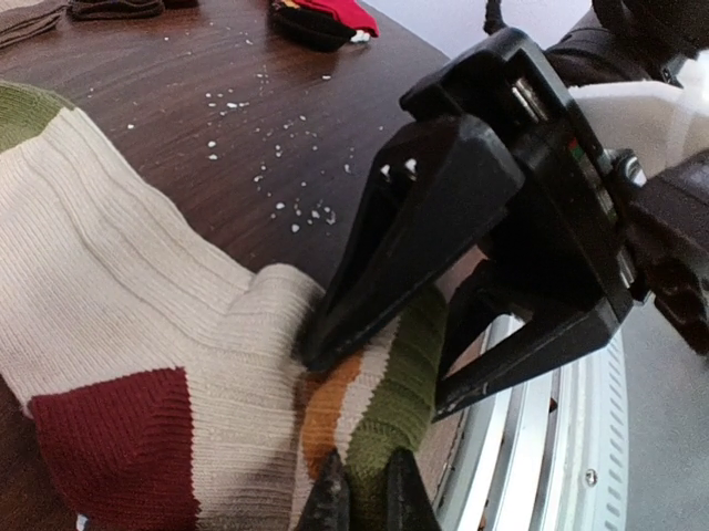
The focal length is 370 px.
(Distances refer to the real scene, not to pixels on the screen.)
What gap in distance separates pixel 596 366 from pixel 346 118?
239 mm

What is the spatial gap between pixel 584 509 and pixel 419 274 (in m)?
0.165

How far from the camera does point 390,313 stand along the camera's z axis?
0.092 m

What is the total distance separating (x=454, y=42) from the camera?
55.3 cm

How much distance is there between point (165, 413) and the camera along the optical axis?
82 mm

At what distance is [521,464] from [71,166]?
223 mm

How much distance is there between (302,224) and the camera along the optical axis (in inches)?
6.36

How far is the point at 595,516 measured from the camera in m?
0.142

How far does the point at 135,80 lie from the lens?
16.0cm

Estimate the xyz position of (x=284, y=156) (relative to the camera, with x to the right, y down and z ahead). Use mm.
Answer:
(-41, -61, 181)

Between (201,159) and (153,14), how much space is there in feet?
0.573

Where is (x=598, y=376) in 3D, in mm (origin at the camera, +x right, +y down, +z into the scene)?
(158, 68, 211)

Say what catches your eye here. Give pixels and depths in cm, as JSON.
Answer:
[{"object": "desk", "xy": [166, 122], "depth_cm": 15.5}]

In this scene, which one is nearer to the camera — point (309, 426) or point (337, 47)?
point (309, 426)

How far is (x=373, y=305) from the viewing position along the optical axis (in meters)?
0.091

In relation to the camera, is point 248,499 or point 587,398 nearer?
point 248,499

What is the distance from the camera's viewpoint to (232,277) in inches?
4.90

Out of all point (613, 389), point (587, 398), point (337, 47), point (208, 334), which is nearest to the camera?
point (208, 334)
